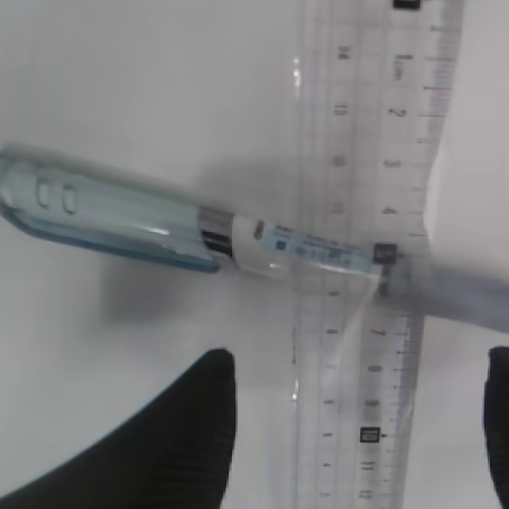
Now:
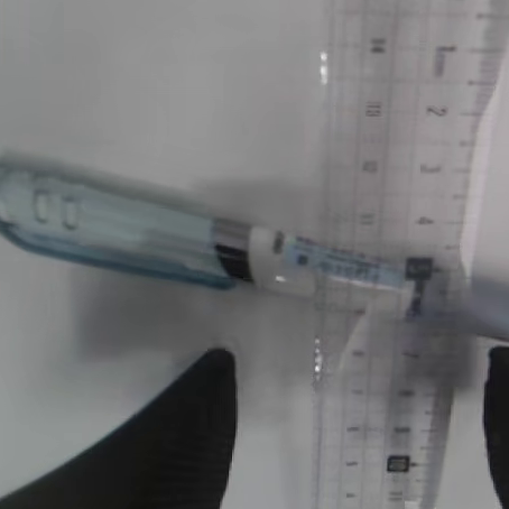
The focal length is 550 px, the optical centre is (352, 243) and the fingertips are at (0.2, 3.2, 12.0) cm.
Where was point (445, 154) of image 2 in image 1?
[405, 150]
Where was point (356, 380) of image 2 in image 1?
[331, 356]
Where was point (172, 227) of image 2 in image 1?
[162, 214]
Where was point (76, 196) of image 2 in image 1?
[75, 185]
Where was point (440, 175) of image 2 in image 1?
[400, 169]
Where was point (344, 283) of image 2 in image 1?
[319, 267]
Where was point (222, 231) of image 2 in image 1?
[207, 218]
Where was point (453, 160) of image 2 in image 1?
[412, 156]
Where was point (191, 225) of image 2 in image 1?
[179, 213]
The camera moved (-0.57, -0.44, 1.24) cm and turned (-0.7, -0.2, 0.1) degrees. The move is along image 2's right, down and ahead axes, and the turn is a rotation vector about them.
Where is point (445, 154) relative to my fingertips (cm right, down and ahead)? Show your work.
Same point in image 1: (405, 150)
Lens distortion: small
With the camera's turn undone = (405, 150) rotated by (0.7, 0.2, -0.1) degrees = (407, 143)
Parallax in x = 407 − 445 = -38 px
Pixels from centre = 407 − 352 = 55 px
Depth = (focal length × move right − pixels from centre × move ahead) / parallax = (550 × (-0.57) − 55 × 1.24) / (-38) = (-313.5 − 68.2) / (-38) = -381.7 / (-38) = 10.0 cm
Right of the camera = (x − centre x) × depth / focal length = (445 − 352) × 10.0 / 550 = 1.7 cm
Down from the camera = (y − centre y) × depth / focal length = (154 − 243) × 10.0 / 550 = -1.6 cm
From the fingertips = (right, down, depth) − fingertips = (1.7, -1.6, 10.0) − (0.2, 3.2, 12.0) = (1.5, -4.8, -2.0) cm
Between the fingers? no
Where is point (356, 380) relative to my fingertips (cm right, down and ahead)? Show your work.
Same point in image 1: (331, 356)
Lens distortion: small
With the camera's turn undone = (331, 356) rotated by (0.7, 0.2, -0.1) degrees = (333, 349)
Parallax in y = 349 − 380 = -31 px
Pixels from centre = 349 − 243 = 106 px
Depth = (focal length × move down − pixels from centre × move ahead) / parallax = (550 × (-0.44) − 106 × 1.24) / (-31) = (-242 − 131.44) / (-31) = -373.44 / (-31) = 12.0 cm
Right of the camera = (x − centre x) × depth / focal length = (356 − 352) × 12.0 / 550 = 0.1 cm
Down from the camera = (y − centre y) × depth / focal length = (380 − 243) × 12.0 / 550 = 3.0 cm
From the fingertips = (right, down, depth) − fingertips = (0.1, 3.0, 12.0) − (0.2, 3.2, 12.0) = (-0.1, -0.2, 0.0) cm
Between the fingers? yes
